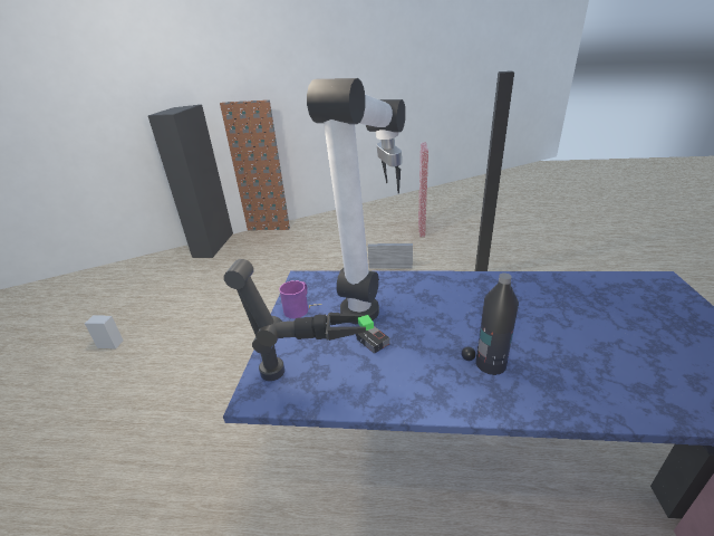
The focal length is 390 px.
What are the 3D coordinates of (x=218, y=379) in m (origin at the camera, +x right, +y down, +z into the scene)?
(-0.752, 0.601, 2.095)

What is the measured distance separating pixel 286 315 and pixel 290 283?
0.119m

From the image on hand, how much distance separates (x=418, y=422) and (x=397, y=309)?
0.483 metres

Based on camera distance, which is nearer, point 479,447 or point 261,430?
point 479,447

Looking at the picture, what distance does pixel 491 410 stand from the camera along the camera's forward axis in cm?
102.0

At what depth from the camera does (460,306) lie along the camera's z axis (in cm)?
141.2

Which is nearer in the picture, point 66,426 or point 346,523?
point 346,523

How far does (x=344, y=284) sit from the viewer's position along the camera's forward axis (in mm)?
1312

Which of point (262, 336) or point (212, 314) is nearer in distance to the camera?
point (262, 336)

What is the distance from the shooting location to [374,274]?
4.309 feet

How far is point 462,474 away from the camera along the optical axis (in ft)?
5.156

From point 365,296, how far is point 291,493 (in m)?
0.887

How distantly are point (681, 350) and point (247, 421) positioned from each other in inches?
50.90

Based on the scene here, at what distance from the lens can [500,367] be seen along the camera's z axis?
111.1 centimetres

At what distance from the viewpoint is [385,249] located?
2.902m

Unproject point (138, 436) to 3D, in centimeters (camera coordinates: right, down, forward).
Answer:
(-102.1, 78.6, 181.2)

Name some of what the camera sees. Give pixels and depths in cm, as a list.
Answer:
- box (374,340): 124.0 cm
- bottle (497,327): 103.8 cm
- mug (293,302): 136.9 cm

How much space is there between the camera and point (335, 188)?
1110mm
